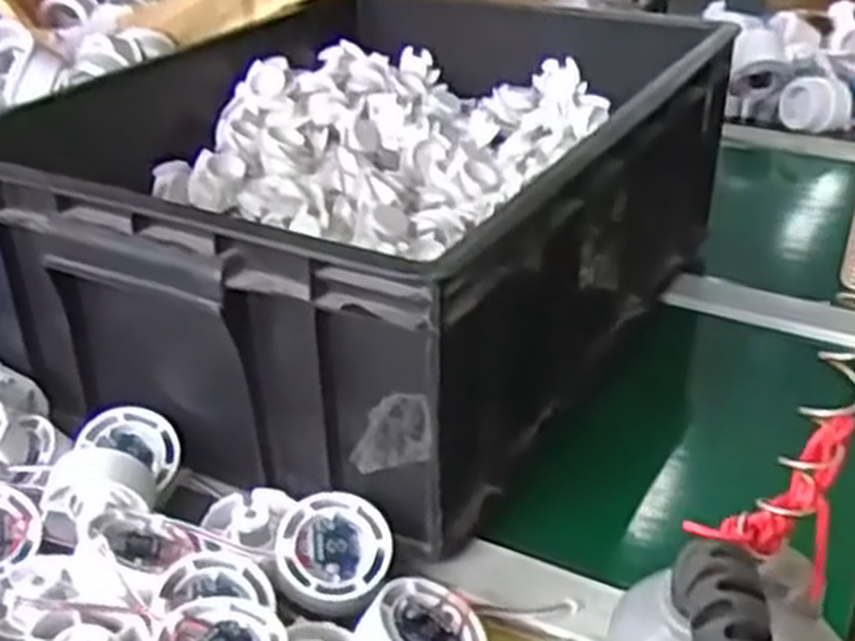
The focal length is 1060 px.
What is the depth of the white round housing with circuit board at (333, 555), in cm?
51.7
